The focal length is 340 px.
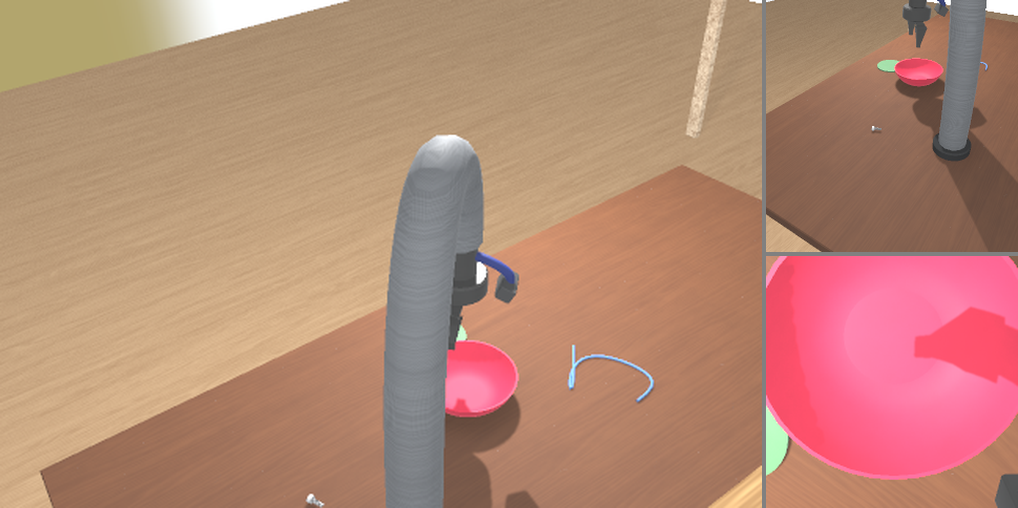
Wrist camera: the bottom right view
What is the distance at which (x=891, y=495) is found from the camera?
264 millimetres

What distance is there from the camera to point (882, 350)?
217 mm

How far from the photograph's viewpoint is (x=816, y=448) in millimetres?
197

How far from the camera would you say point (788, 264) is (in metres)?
0.161

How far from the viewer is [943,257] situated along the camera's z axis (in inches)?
7.21

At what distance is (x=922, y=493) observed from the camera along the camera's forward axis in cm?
26.4

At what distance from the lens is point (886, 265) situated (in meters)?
0.194

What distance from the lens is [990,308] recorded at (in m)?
0.191
